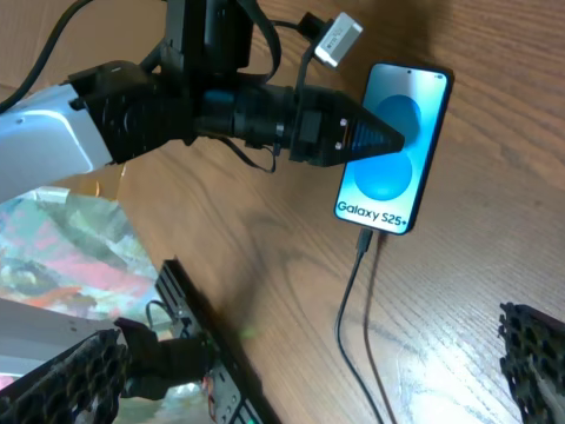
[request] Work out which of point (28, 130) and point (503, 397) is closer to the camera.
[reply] point (503, 397)
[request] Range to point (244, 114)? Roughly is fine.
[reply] around 33 centimeters
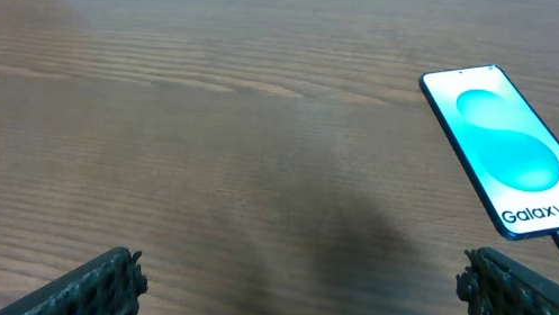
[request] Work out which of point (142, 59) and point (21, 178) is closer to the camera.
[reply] point (21, 178)
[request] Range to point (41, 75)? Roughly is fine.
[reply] around 35 centimeters
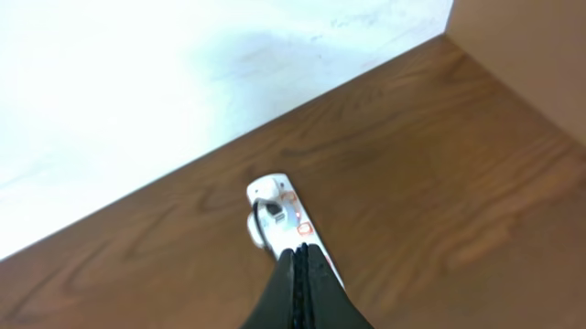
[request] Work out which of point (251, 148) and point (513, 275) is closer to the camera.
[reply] point (513, 275)
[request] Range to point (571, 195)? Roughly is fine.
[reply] around 41 centimeters
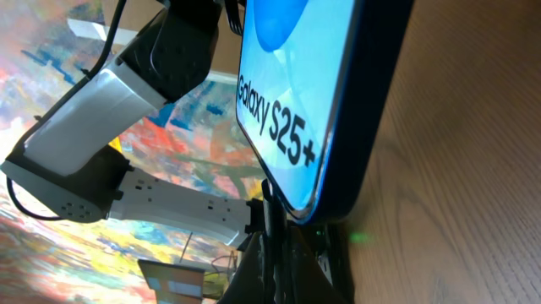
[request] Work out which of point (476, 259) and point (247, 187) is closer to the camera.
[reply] point (476, 259)
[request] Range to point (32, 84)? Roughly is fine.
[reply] around 93 centimeters
